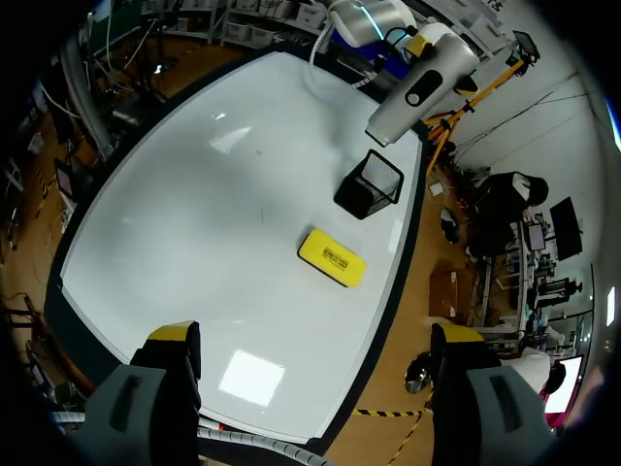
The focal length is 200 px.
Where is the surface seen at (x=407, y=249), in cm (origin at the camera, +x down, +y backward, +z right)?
(2.7, -41.5, 19.9)

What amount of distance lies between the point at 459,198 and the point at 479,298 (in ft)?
3.911

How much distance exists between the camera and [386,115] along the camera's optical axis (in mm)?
214

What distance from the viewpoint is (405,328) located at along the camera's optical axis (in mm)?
1282

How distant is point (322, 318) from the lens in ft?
1.025

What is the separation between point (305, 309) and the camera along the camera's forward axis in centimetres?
30.7

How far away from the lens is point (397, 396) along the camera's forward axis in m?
1.121

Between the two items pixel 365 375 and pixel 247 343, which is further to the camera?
pixel 365 375

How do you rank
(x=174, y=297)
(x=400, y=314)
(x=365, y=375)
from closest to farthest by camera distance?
1. (x=174, y=297)
2. (x=365, y=375)
3. (x=400, y=314)

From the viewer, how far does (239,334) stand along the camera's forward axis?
262 millimetres

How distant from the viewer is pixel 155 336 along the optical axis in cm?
6.1

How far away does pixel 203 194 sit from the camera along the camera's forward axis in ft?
0.959

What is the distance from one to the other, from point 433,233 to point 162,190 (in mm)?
1875

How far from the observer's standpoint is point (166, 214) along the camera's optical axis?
0.262m

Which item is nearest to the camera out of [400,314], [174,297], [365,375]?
[174,297]

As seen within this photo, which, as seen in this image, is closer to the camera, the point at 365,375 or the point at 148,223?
the point at 148,223

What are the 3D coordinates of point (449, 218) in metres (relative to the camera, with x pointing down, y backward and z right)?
(-0.188, -1.746, 1.356)

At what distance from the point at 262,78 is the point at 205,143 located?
0.875 feet

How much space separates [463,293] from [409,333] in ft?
1.870

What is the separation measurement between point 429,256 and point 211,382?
171.4 centimetres

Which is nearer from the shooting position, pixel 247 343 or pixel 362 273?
pixel 247 343

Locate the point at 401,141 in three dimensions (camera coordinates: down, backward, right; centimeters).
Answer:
(-28.4, -52.0, 25.3)

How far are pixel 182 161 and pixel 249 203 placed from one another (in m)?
0.154
